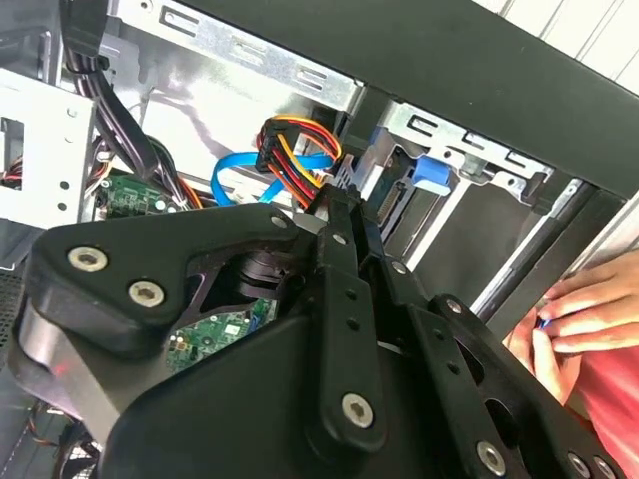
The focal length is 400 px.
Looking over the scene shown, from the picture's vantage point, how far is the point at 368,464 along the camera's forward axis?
0.202 ft

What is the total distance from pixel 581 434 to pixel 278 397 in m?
0.068

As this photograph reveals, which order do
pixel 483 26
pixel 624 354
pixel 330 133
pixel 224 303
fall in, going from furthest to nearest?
pixel 624 354 > pixel 330 133 > pixel 483 26 > pixel 224 303

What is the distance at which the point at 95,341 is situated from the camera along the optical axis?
0.066 meters

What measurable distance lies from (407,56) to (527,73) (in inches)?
1.77

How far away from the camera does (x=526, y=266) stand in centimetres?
19.3

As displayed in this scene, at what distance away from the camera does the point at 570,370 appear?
1.523 feet

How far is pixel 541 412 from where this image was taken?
3.40 inches

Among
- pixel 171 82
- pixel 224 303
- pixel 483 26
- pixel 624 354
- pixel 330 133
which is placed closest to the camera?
pixel 224 303

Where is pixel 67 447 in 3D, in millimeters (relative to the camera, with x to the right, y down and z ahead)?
(-219, 181, 341)

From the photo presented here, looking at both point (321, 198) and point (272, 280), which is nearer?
point (272, 280)

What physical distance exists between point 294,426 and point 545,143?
0.483 ft

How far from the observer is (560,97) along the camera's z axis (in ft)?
0.479

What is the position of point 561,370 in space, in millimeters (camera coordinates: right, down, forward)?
(275, 149, 448)

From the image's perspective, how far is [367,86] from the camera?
0.140m

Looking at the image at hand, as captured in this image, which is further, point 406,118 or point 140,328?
point 406,118

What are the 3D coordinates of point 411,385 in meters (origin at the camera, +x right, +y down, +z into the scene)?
(0.019, 0.031, 0.083)

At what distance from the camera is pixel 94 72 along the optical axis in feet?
0.519

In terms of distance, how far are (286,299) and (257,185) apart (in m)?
0.241

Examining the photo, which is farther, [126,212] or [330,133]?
[126,212]

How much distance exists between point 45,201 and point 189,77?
0.167 m

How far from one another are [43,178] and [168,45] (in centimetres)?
16.6

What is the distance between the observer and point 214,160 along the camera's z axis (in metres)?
0.324
